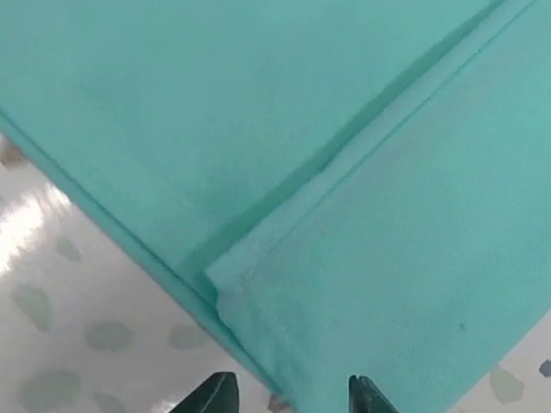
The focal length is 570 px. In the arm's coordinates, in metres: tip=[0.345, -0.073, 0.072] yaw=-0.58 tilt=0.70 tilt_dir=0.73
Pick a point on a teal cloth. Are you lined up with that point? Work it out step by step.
Teal cloth: at (364, 144)
Where the gripper would land if lowered vertically: (263, 332)
Error right in the picture: about 0.036 m
Error up in the picture: about 0.067 m
Picture right, in the arm's axes = (cos(yaw), sin(yaw)) = (cos(-0.58), sin(-0.58)) = (0.836, -0.548)
Picture up, in the arm's axes = (-sin(yaw), cos(yaw)) = (0.548, 0.836)
Move = error right * picture right + error up * picture up = 0.036 * (0.836, -0.548) + 0.067 * (0.548, 0.836) = (0.067, 0.036) m
Goal = tip + move = (0.345, -0.073) + (0.067, 0.036) = (0.412, -0.037) m
Distance to move = sqrt(0.067^2 + 0.036^2) = 0.076 m
Lined up (within 0.02 m)? 0.076 >= 0.02, so no
